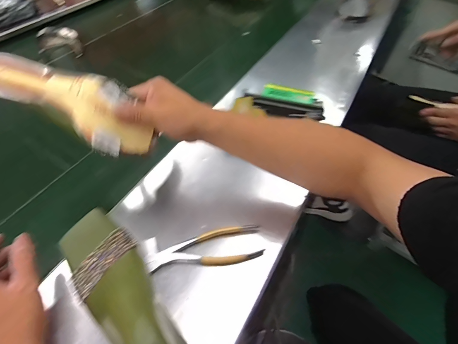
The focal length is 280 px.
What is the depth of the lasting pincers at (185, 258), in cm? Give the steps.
Opposite edges: (145, 257), (257, 231)
Actual size: about 16.6 cm
Apparent size = sqrt((257 - 145)^2 + (257 - 231)^2) = 115 px
Depth = focal length * actual size / apparent size = 280 * 16.6 / 115 = 40.4 cm
